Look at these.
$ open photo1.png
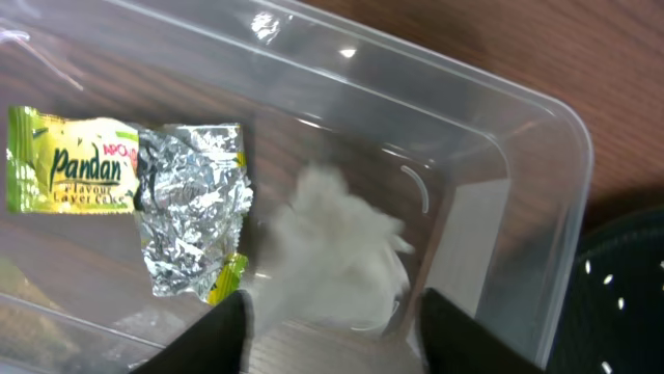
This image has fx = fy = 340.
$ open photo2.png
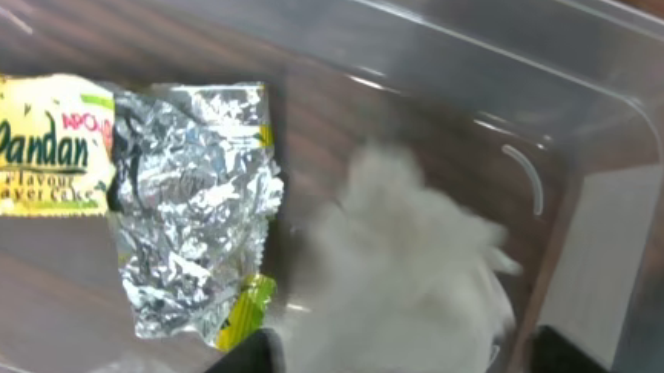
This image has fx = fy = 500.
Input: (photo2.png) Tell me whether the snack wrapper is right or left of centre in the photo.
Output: left
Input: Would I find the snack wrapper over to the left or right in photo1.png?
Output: left
